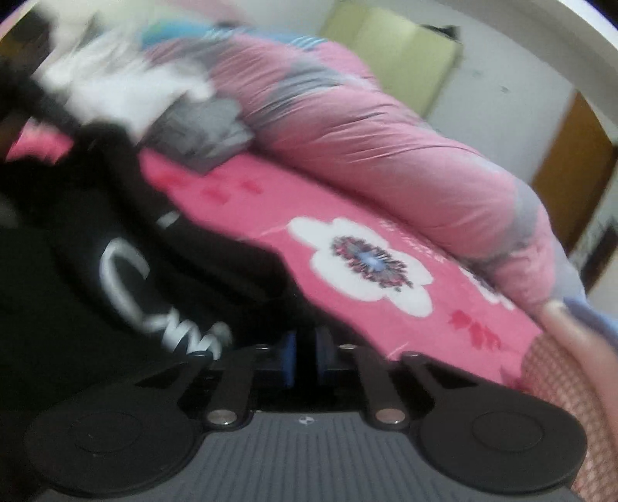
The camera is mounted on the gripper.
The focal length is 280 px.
**Question:** Which sits further from the lens, the spot at 532,268 or the spot at 433,34?
**Answer:** Farther: the spot at 433,34

**Question:** what depth is the spot at 264,189 at
(in centimeters)
**Answer:** I'd estimate 46.9 cm.

**Question:** What's the z-distance of the spot at 295,217 from the camera in centimeters?
**Answer:** I'd say 42.8 cm.

**Question:** I need to know: is the spot at 200,149 over 83 cm from the camera?
**Answer:** Nope

